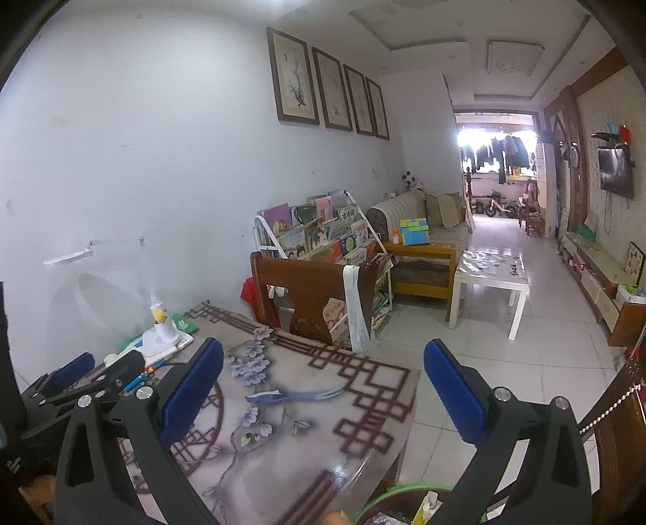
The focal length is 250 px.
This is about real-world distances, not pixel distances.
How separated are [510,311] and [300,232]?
1.790 metres

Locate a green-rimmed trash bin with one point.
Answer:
(408, 504)

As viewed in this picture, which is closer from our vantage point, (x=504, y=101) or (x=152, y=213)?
(x=152, y=213)

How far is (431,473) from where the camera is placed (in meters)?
0.736

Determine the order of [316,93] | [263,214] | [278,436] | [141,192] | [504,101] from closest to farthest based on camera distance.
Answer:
1. [278,436]
2. [141,192]
3. [263,214]
4. [316,93]
5. [504,101]

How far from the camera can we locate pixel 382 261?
66.48 inches

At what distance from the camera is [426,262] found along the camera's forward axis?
6.055ft

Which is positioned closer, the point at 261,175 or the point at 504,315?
the point at 261,175

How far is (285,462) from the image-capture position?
322mm

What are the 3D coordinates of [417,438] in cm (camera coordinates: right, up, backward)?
(45.2, -79.5, -93.1)

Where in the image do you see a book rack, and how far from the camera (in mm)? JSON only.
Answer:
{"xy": [323, 234], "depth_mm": 1468}

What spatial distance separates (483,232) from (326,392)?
14.229 ft

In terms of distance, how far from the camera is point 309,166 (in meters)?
1.511

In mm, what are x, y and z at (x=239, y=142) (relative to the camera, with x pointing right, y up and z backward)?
(-414, 641, -1056)

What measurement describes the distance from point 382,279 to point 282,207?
91.1cm

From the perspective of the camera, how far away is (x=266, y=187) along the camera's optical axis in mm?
1249

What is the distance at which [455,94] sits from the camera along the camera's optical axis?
2894 millimetres

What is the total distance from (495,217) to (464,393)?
589.0 centimetres

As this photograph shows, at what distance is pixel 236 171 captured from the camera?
1079 mm
